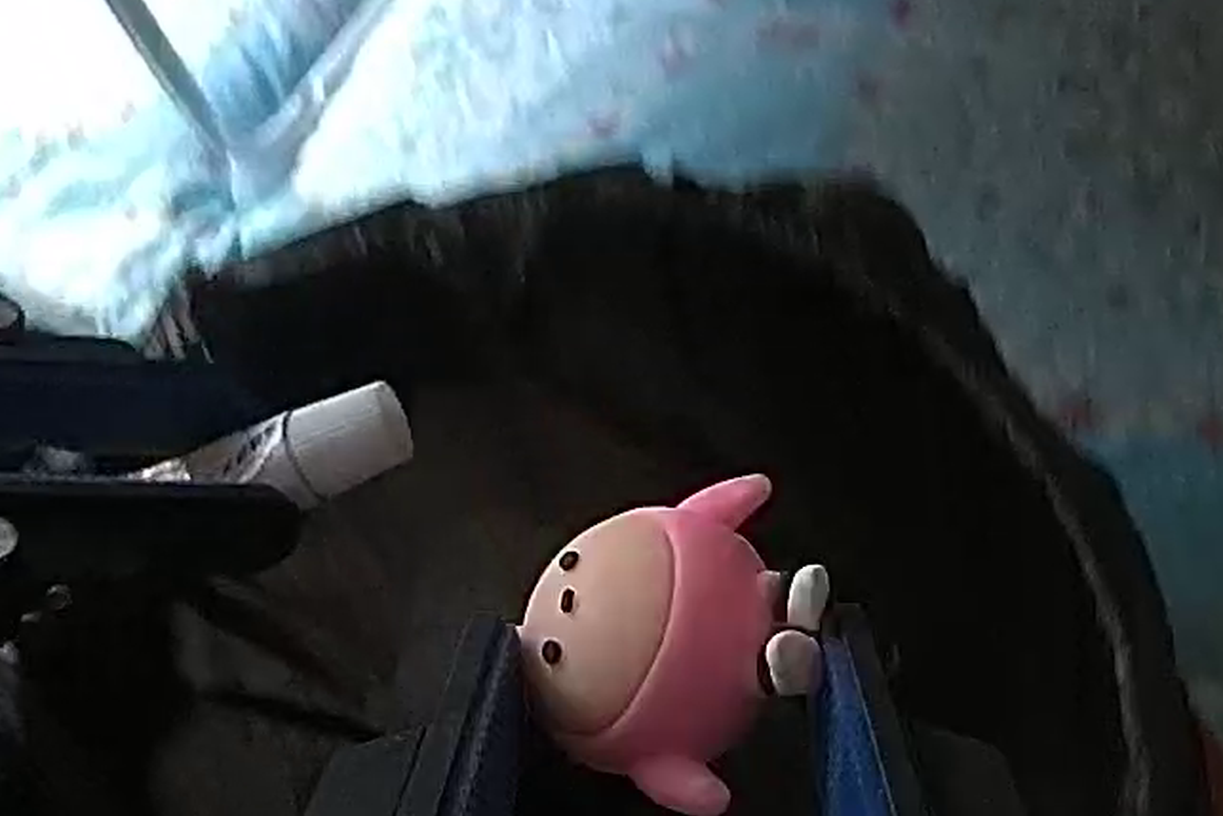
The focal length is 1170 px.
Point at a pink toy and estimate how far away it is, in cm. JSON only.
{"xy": [651, 638], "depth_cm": 11.1}
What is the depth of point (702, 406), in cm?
23.9
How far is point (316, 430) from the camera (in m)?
0.17
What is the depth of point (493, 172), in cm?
45.1
